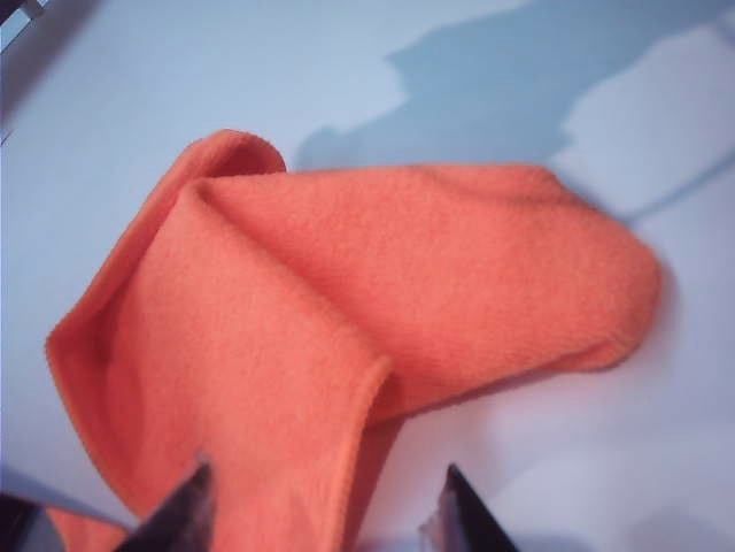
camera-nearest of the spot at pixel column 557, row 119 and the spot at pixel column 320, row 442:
spot at pixel column 320, row 442
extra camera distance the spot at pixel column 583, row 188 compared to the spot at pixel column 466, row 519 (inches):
5.2
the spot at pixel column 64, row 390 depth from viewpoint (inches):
7.5
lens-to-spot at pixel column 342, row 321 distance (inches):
6.1
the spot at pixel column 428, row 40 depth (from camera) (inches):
12.6
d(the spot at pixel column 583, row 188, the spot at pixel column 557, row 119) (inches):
1.9
